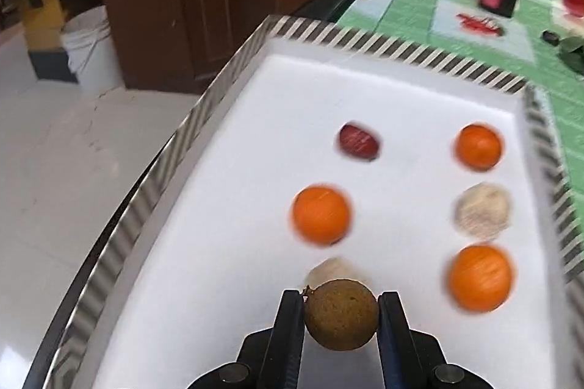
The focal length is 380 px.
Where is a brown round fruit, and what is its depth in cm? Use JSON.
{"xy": [342, 323], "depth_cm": 11.2}
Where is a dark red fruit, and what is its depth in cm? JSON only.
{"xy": [360, 140], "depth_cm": 22.7}
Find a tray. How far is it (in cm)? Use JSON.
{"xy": [234, 110], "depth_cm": 25.2}
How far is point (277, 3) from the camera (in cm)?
129.3
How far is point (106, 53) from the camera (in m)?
1.39
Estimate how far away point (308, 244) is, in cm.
19.6
